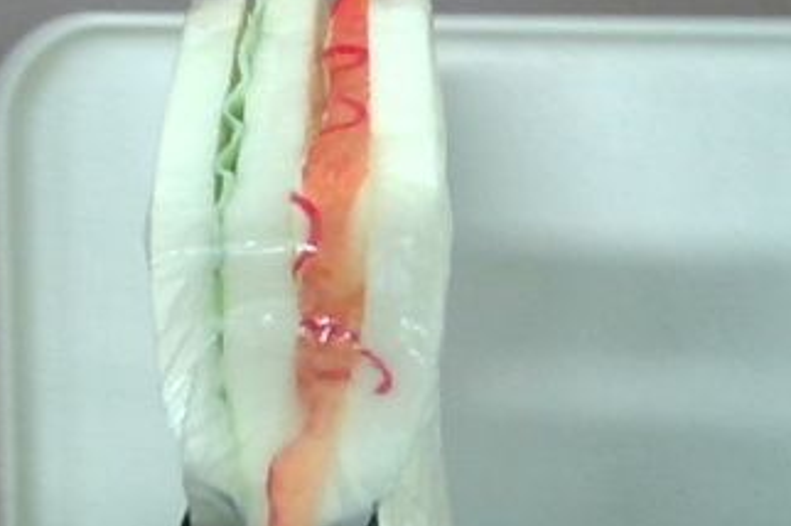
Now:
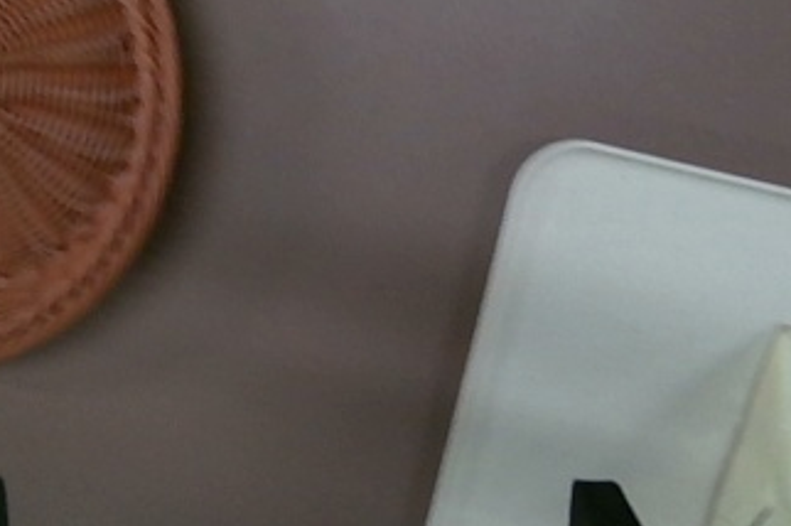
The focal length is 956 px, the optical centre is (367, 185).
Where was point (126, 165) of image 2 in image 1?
out of view
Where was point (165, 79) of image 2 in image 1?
out of view
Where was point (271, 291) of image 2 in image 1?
out of view
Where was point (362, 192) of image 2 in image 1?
out of view
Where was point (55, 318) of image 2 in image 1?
out of view
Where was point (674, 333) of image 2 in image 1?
hidden
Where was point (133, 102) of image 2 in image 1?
out of view
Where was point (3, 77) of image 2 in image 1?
out of view
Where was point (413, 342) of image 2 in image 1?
out of view
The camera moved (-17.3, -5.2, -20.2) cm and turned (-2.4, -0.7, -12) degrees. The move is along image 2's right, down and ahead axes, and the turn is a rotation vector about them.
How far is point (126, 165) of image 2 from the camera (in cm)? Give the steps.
In image 1: out of view, so can't triangulate
Depth by eye ~ 50.2 cm
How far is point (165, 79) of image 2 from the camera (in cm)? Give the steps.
In image 1: out of view, so can't triangulate
Depth by eye ~ 45.1 cm
